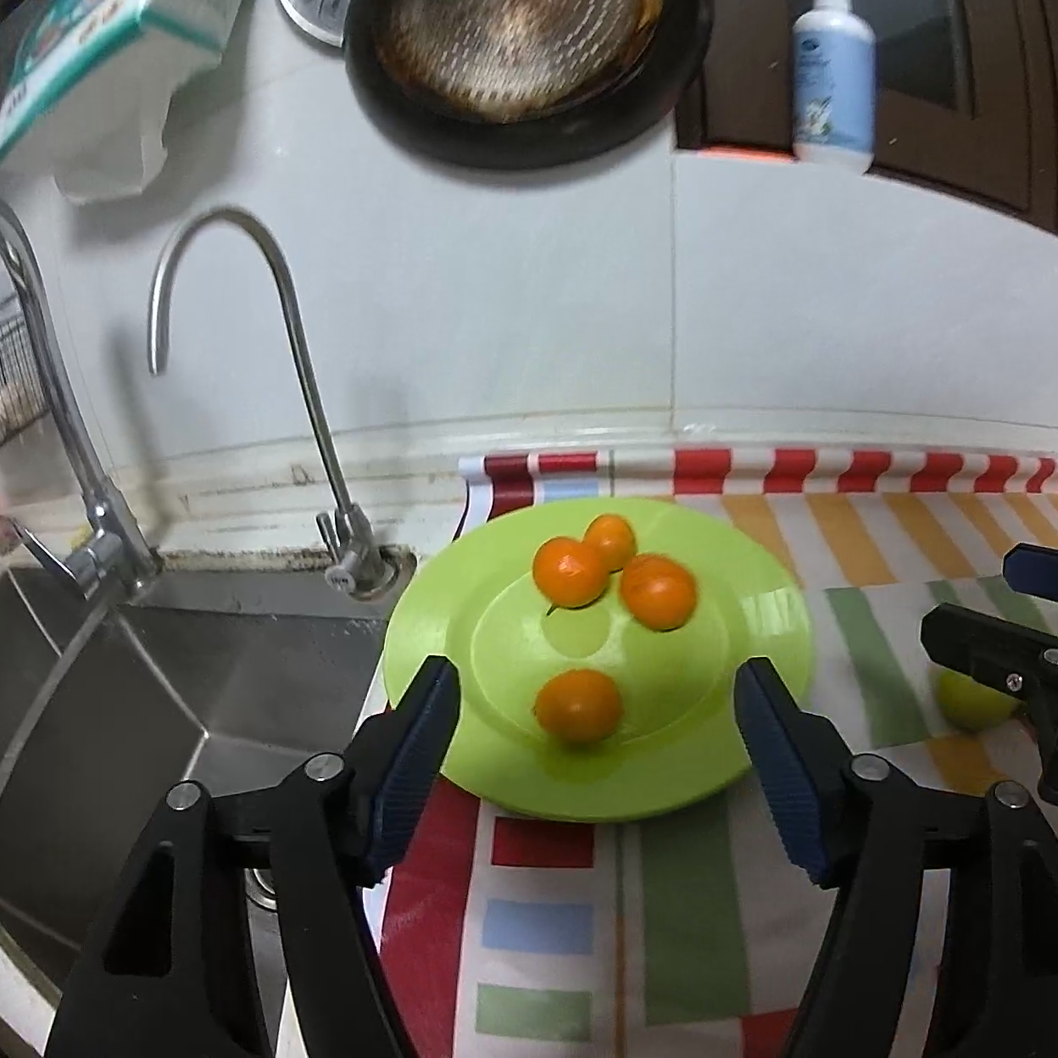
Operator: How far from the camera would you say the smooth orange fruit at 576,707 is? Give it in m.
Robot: 0.208 meters
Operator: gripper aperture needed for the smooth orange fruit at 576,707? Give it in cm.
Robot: 3.7 centimeters
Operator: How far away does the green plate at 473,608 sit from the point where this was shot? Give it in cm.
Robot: 28.5 centimeters
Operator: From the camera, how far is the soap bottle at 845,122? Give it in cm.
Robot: 24.4 centimeters
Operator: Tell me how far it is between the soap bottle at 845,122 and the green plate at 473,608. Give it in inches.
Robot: 16.0 inches
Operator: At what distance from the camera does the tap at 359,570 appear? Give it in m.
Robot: 0.310 meters
